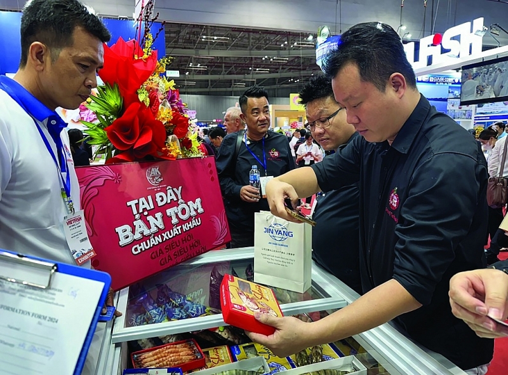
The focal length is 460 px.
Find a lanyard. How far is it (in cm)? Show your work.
Pixel: (60, 167)
Edge pixels: (32, 117), (73, 213)
Apparent span = sqrt((73 - 32)**2 + (213 - 117)**2) = 104 px
True span ~ 25.7 cm
Distance from the camera = focal length * true span / apparent span = 460 * 25.7 / 104 = 113.7 cm
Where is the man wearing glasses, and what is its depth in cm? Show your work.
Pixel: (341, 198)
Edge pixels: (320, 74), (348, 286)
Apparent span = sqrt((348 - 320)**2 + (286 - 74)**2) = 214 px
True span ~ 73.6 cm
Distance from the camera = focal length * true span / apparent span = 460 * 73.6 / 214 = 158.2 cm
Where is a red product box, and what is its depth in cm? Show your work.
Pixel: (171, 356)
Edge pixels: (131, 358), (204, 354)
Apparent span = sqrt((204 - 131)**2 + (358 - 354)**2) = 73 px
True span ~ 19.0 cm
Distance from the camera = focal length * true span / apparent span = 460 * 19.0 / 73 = 119.7 cm
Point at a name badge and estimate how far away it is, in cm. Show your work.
Pixel: (78, 238)
Edge pixels: (72, 214), (84, 262)
Apparent span = sqrt((84 - 72)**2 + (262 - 214)**2) = 49 px
True span ~ 12.2 cm
Distance from the camera = focal length * true span / apparent span = 460 * 12.2 / 49 = 114.5 cm
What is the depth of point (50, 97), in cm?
117.6
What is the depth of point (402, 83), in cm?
110.1
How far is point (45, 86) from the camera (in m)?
1.16
